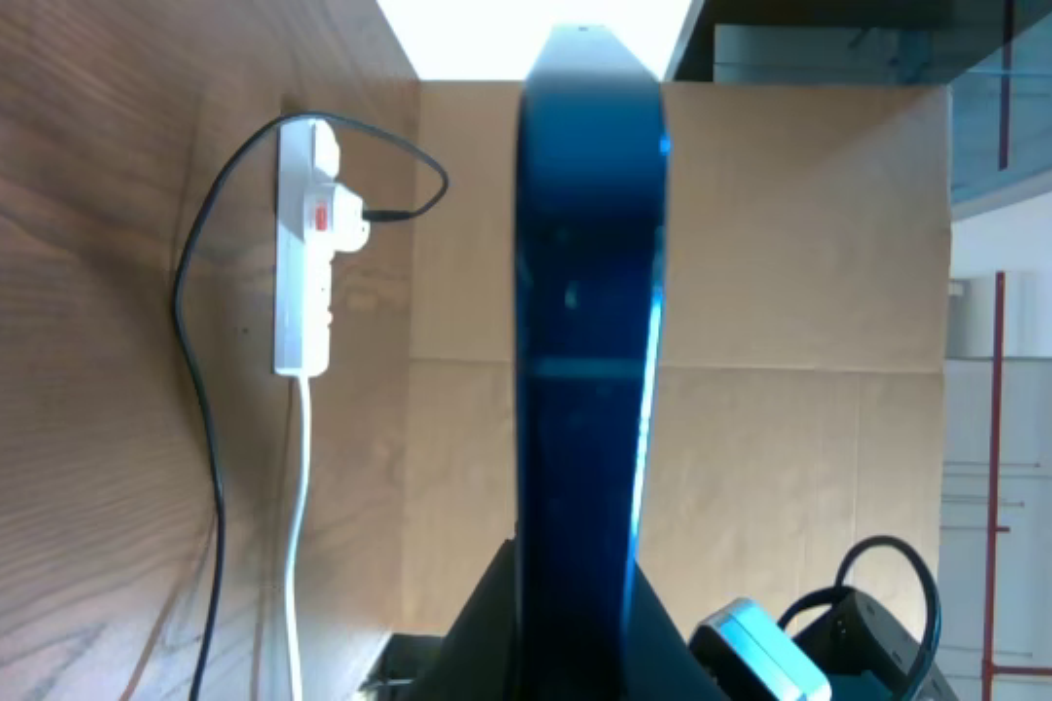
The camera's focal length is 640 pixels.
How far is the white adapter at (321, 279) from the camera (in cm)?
51.4
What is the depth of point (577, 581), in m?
0.061
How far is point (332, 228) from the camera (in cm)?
47.3
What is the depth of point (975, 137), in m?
2.797
